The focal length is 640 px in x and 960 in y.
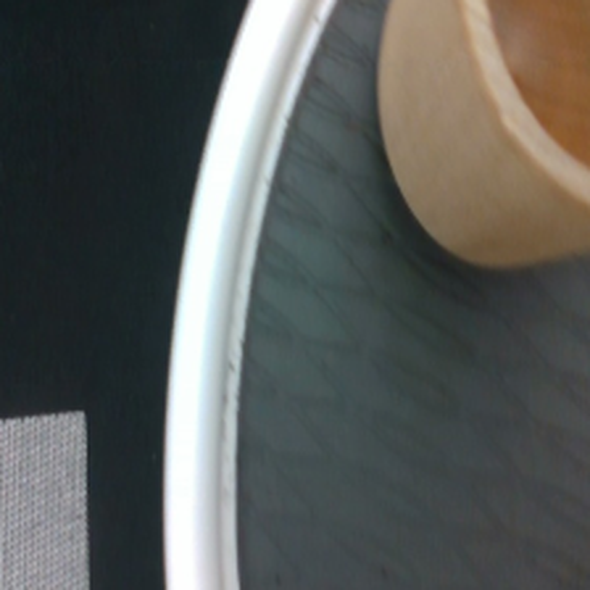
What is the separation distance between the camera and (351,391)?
0.16m

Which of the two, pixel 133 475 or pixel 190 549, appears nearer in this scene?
pixel 190 549

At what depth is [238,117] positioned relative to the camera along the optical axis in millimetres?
156

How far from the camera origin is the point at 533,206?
11.1 cm

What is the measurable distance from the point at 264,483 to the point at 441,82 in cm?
7.8

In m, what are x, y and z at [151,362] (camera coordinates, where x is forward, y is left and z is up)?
(0.334, 0.079, -0.023)

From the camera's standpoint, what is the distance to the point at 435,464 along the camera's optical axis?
0.542ft

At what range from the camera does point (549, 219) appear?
0.11 meters

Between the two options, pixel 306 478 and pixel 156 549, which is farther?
pixel 156 549

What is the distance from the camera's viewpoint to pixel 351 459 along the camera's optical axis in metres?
0.16

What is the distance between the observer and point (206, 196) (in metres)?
0.15

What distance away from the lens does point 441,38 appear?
11.9 centimetres

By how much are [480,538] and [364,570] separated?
3.0 cm

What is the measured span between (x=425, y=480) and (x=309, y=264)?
0.154ft

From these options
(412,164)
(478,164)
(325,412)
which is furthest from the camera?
(325,412)

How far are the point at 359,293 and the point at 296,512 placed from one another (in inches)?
1.57

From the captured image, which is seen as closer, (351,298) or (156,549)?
(351,298)

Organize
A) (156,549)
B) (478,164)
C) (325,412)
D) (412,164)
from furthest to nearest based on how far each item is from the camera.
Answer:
1. (156,549)
2. (325,412)
3. (412,164)
4. (478,164)

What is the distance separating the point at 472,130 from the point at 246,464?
7.9 centimetres

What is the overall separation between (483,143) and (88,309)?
26.5 cm

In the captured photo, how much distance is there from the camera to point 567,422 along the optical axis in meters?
0.17

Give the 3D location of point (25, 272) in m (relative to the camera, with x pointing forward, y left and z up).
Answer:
(0.335, 0.143, 0.008)

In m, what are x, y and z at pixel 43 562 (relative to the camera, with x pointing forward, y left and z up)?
(0.325, 0.130, -0.088)
